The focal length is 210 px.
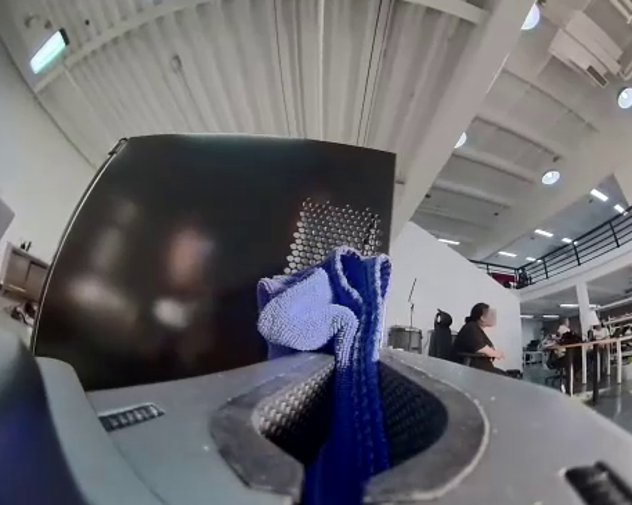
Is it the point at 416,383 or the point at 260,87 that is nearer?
the point at 416,383

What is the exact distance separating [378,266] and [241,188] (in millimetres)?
128

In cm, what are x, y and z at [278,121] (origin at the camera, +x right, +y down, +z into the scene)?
(-43.9, -139.0, 202.2)

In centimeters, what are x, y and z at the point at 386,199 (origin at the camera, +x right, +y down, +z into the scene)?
(5.6, -4.2, 15.7)

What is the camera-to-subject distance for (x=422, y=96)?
1372 millimetres

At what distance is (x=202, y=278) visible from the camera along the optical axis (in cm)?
13.6

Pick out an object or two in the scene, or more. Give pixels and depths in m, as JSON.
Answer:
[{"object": "cloth", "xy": [329, 331], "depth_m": 0.095}, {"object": "fridge", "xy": [168, 263], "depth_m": 0.141}]

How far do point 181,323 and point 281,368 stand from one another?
0.085 meters

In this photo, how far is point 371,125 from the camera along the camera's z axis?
1.813 m

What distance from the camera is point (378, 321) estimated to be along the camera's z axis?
91 millimetres

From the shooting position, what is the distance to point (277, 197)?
161 millimetres

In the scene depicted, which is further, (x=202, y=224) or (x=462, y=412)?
(x=202, y=224)

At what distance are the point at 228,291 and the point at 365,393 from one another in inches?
4.24

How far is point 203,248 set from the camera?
14.5 cm

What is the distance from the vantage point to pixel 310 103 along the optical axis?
1.737m

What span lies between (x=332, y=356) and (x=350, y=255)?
0.049 meters

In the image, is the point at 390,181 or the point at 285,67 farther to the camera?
the point at 285,67

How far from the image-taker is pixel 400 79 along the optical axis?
130.7 cm
